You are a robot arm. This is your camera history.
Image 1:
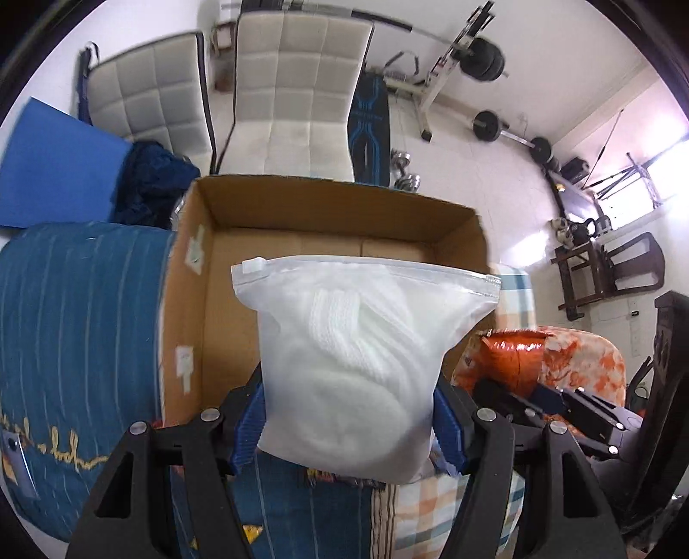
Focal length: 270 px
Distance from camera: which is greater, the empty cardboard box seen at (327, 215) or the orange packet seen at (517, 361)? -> the empty cardboard box
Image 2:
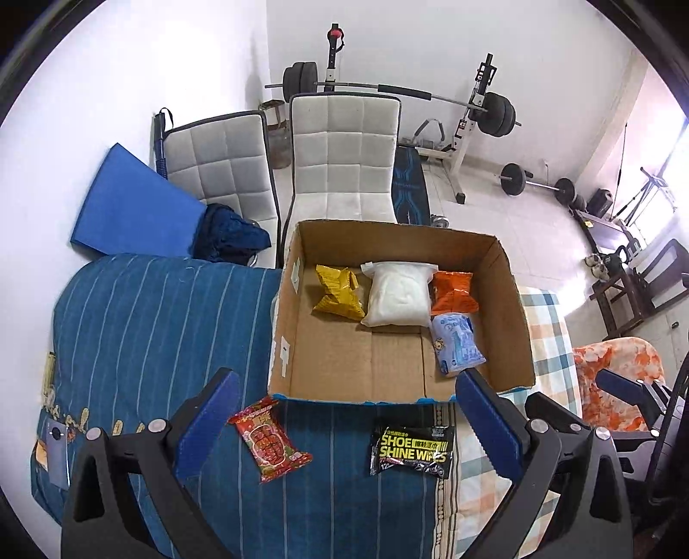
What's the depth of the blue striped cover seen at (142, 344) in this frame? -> 35.1 centimeters
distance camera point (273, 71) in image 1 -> 56.0 centimeters
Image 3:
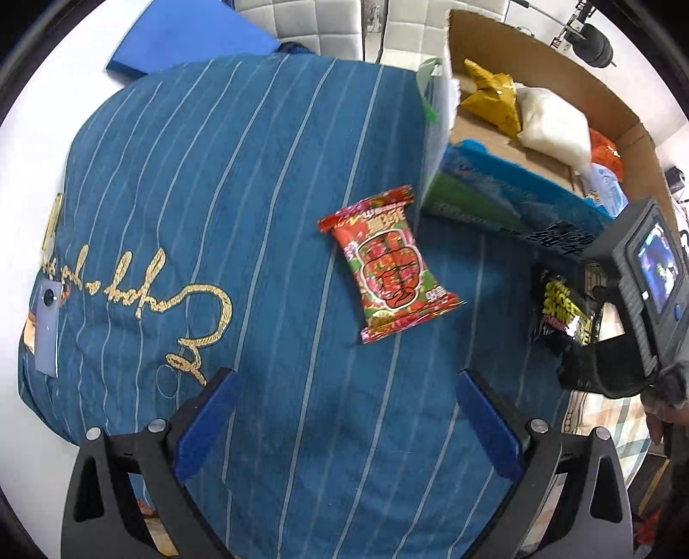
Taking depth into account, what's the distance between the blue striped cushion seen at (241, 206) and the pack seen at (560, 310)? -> 31.2 centimeters
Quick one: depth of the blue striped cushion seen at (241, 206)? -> 22.5 centimeters
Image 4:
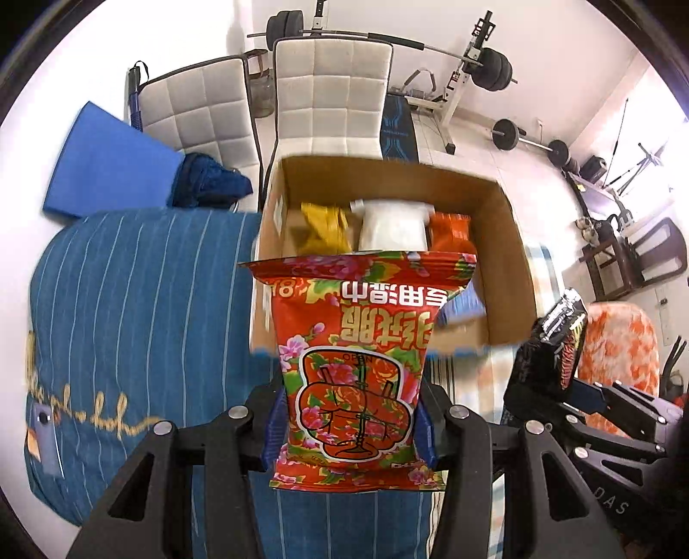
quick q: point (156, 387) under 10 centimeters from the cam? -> no
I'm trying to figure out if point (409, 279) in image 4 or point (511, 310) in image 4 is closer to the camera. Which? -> point (409, 279) in image 4
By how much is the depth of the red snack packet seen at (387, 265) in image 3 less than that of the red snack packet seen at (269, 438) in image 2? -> 10.0 centimeters
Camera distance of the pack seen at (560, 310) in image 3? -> 18.3 centimeters
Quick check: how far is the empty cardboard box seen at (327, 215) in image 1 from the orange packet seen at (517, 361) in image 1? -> 25.3 centimeters
